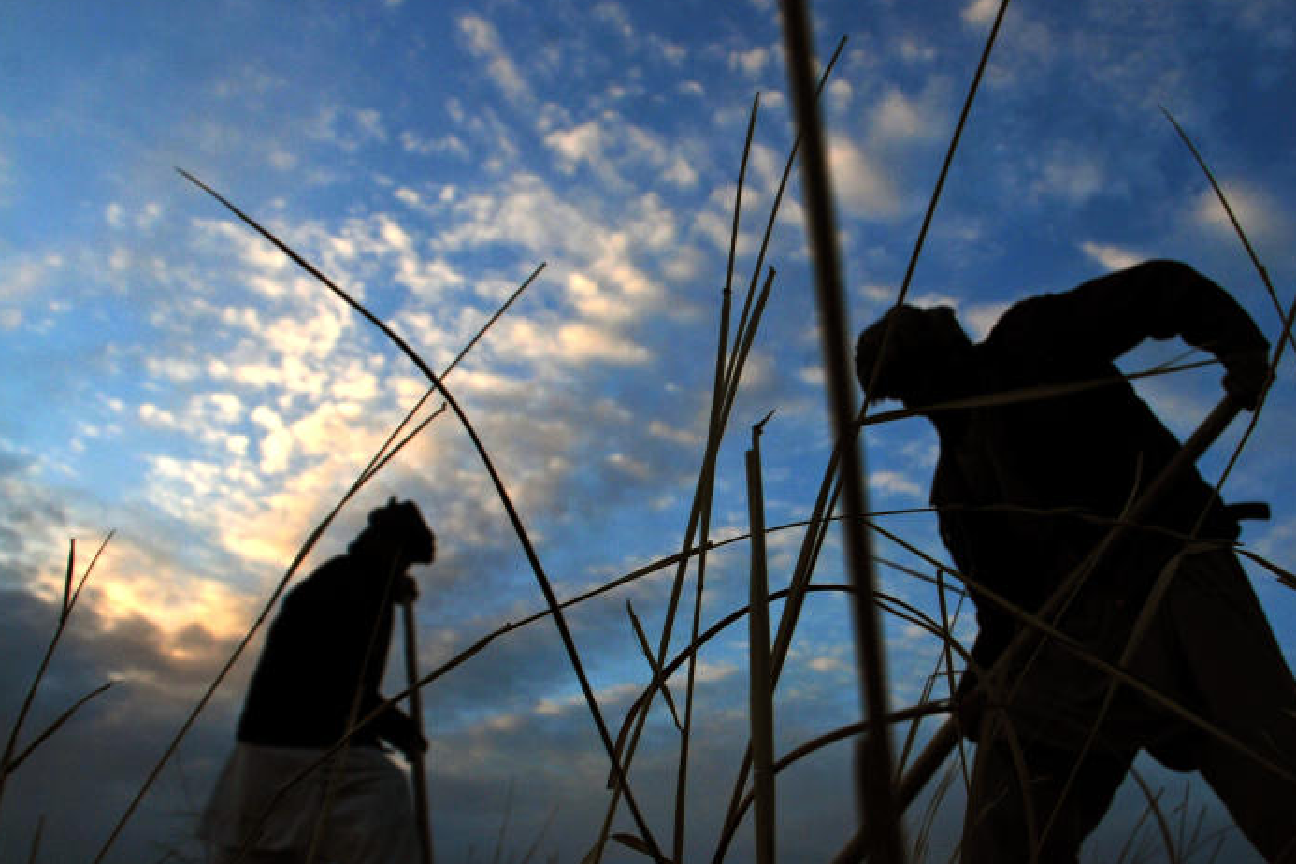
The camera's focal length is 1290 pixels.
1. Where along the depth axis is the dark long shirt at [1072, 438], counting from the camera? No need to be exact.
278 centimeters
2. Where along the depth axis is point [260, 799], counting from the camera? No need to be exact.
371 centimeters
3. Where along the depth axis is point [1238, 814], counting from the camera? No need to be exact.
245 centimeters
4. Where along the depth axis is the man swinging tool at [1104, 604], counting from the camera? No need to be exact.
269 centimeters
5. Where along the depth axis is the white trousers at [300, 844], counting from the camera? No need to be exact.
363 centimeters
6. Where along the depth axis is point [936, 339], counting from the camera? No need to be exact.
290 centimeters
